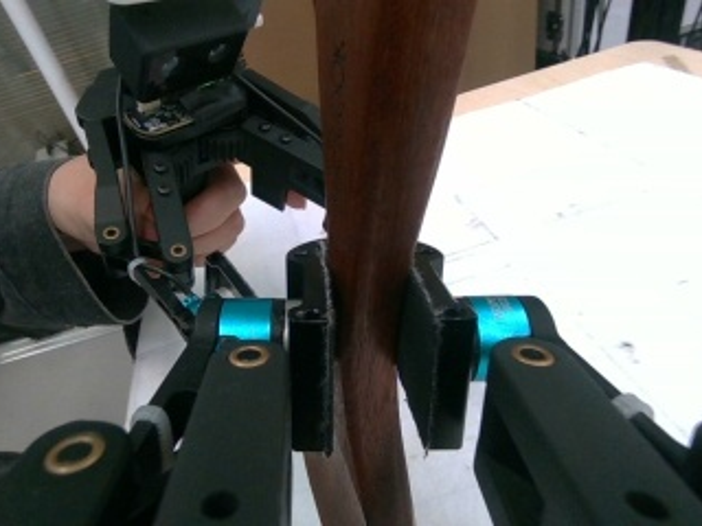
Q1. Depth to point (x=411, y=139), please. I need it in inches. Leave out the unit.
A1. 2.9

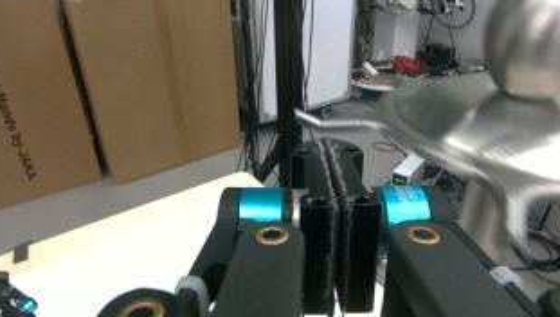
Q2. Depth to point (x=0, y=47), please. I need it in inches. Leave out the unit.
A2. 63.0

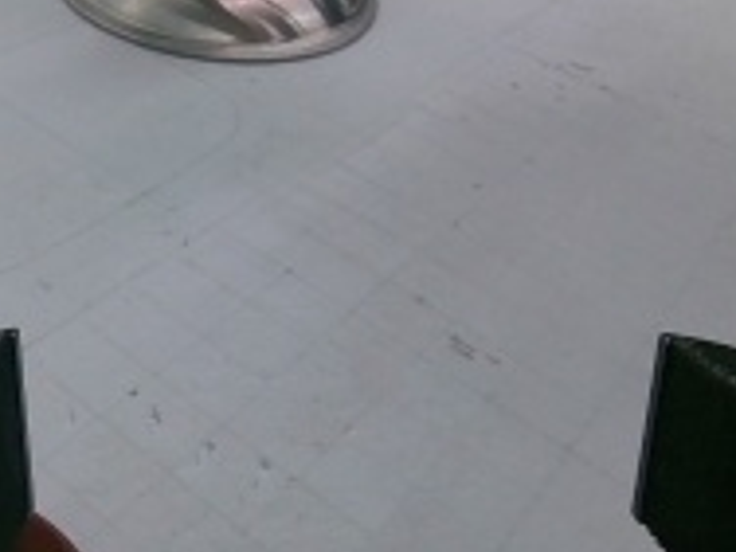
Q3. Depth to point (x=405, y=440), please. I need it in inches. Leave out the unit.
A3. 8.8

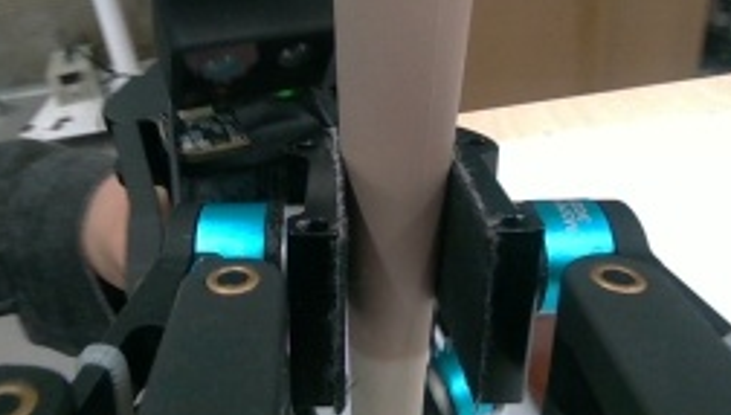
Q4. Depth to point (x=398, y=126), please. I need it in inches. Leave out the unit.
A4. 3.2

